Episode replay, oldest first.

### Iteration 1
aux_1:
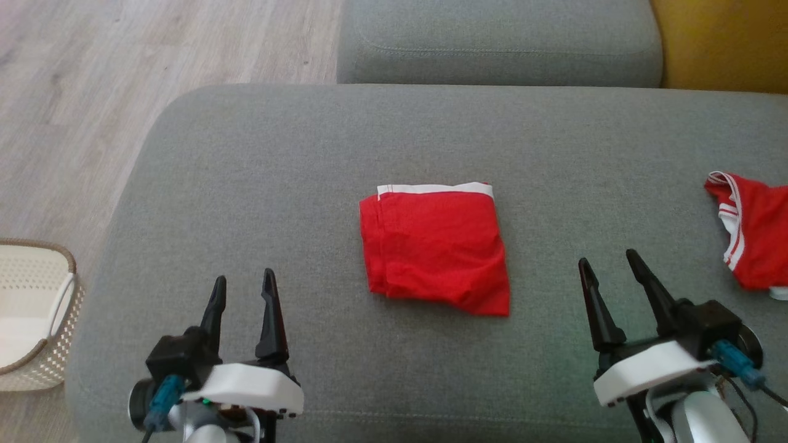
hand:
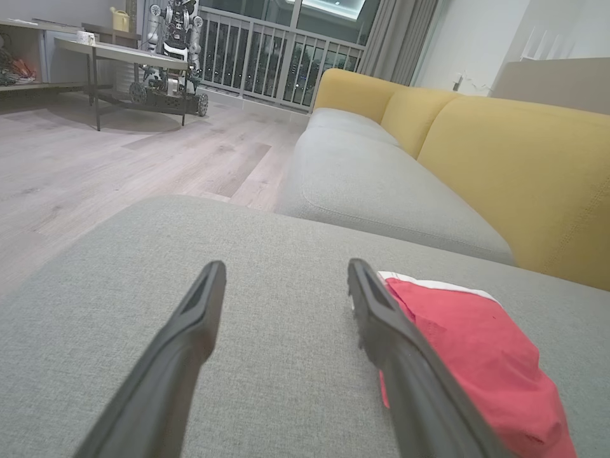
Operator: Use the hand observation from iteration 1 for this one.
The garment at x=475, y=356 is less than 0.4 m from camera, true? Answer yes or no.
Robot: Yes

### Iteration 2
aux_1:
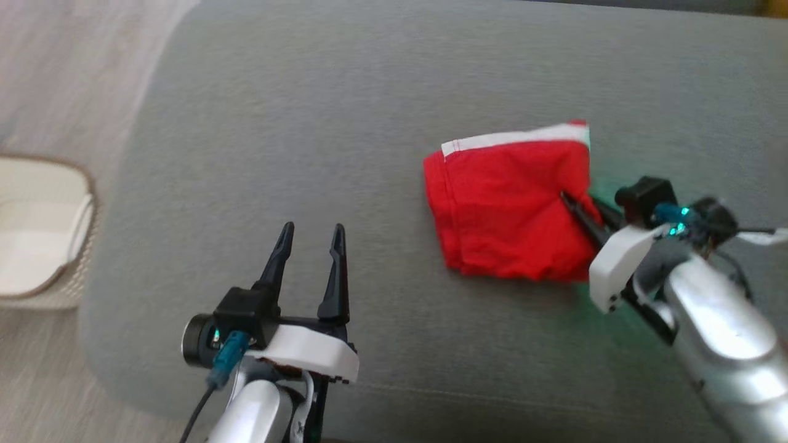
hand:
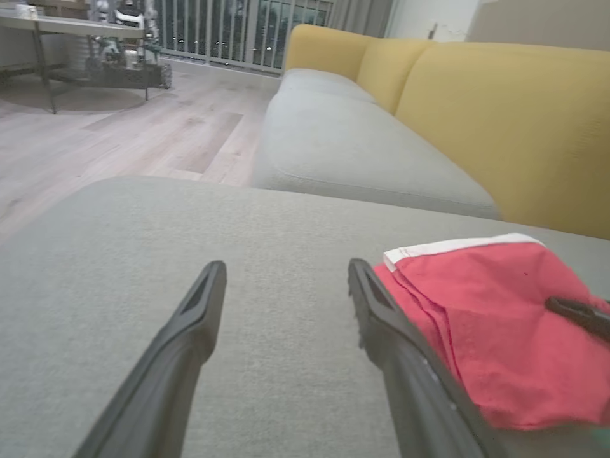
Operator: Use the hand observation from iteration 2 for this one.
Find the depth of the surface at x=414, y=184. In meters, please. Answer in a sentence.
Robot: The camera is 0.687 m from the surface at x=414, y=184.

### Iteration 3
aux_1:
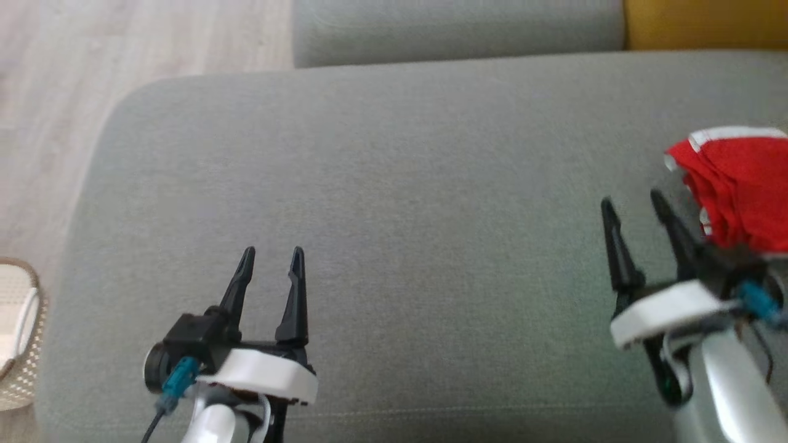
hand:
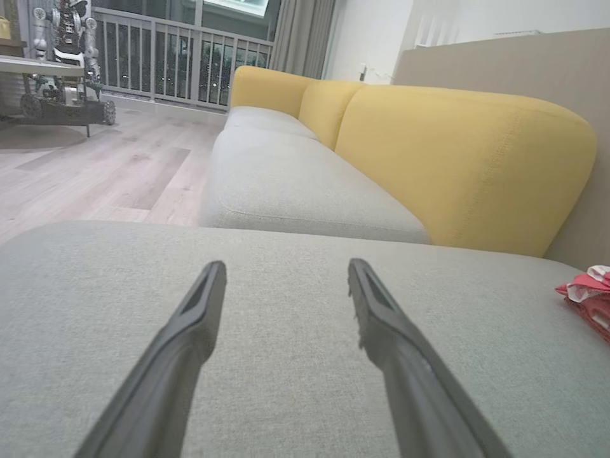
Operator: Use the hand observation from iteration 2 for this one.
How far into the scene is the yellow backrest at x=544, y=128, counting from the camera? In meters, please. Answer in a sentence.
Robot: The yellow backrest at x=544, y=128 sits about 0.671 m away.
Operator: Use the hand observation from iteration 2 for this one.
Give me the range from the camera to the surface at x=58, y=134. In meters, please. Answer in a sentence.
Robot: I'd say 1.337 m.
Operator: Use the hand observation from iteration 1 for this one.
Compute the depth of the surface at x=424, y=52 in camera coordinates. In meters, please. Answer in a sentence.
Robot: Its depth is about 2.883 m.
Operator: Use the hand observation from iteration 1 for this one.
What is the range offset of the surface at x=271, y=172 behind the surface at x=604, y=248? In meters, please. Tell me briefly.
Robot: Approximately 1.132 m.
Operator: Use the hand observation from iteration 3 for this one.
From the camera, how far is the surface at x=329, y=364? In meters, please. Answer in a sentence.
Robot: It's about 0.279 m away.
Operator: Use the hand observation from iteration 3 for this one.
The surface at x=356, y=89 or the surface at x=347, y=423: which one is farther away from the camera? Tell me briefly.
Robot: Farther: the surface at x=356, y=89
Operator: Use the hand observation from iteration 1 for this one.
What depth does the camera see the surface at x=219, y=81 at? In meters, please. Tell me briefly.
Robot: Looks like 3.435 m.
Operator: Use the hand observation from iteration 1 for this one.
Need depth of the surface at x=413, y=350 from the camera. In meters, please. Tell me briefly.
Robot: Depth: 0.071 m.
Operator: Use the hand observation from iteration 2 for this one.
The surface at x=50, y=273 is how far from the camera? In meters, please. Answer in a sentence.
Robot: It's 0.256 m away.
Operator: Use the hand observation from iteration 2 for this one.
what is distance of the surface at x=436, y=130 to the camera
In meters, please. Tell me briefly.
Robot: Approximately 1.111 m.
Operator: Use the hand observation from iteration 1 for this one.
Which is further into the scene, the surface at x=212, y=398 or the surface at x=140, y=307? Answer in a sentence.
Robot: The surface at x=140, y=307 lies farther out.
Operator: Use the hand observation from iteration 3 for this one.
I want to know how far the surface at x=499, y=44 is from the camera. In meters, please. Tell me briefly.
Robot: Estimated at 1.093 m.
